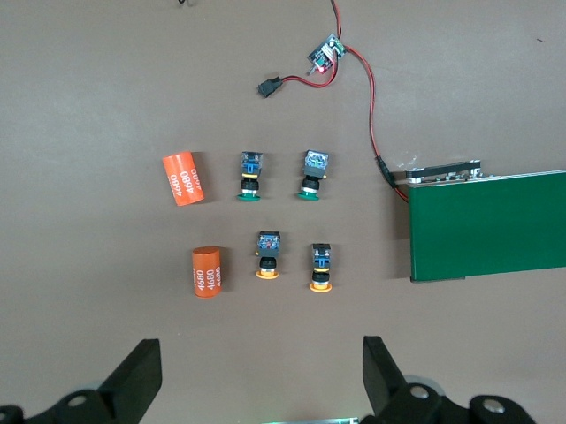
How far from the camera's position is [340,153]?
564 mm

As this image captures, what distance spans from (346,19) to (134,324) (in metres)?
0.638

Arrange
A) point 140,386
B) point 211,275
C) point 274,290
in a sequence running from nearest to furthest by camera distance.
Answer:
1. point 140,386
2. point 211,275
3. point 274,290

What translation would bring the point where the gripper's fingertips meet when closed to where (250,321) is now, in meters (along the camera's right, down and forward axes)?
(-0.054, 0.134, 0.468)

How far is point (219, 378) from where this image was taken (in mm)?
658

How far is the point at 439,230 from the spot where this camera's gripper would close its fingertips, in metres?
0.432

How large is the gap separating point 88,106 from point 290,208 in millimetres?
371

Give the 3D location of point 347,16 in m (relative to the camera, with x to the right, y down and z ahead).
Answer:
(0.093, -0.304, 0.518)

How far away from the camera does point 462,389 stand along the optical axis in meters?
0.651

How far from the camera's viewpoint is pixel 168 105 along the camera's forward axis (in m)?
0.553

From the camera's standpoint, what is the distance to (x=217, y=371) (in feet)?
2.149

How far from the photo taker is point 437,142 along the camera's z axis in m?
0.556

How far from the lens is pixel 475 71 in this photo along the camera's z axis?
0.531 m

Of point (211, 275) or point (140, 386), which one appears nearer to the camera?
point (140, 386)

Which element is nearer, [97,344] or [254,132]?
[254,132]

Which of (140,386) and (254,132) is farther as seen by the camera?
(254,132)

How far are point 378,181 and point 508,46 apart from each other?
0.281m

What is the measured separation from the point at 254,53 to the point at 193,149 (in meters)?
0.181

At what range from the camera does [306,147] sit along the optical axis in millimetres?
564

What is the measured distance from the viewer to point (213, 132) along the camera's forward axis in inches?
22.12

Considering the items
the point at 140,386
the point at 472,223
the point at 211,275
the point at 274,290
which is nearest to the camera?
the point at 140,386

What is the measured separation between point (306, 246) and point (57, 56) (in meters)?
0.506

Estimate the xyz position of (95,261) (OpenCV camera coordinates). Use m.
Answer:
(-0.342, 0.083, 0.613)

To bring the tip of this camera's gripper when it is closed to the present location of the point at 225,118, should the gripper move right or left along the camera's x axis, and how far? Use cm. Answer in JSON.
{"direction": "left", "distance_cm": 8.8}

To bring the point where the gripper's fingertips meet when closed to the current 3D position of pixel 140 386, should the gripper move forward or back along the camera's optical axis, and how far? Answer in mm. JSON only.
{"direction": "back", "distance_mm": 35}

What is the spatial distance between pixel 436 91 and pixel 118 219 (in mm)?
570

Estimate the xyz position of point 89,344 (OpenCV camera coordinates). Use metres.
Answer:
(-0.374, 0.247, 0.648)
